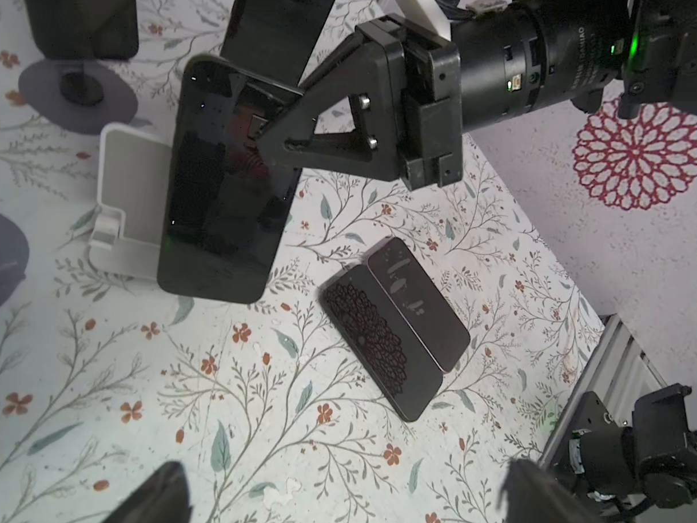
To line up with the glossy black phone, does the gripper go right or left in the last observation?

left

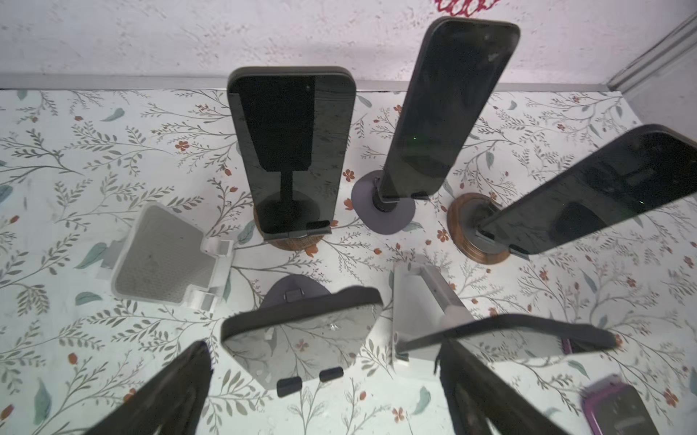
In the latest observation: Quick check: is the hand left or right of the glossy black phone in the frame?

left

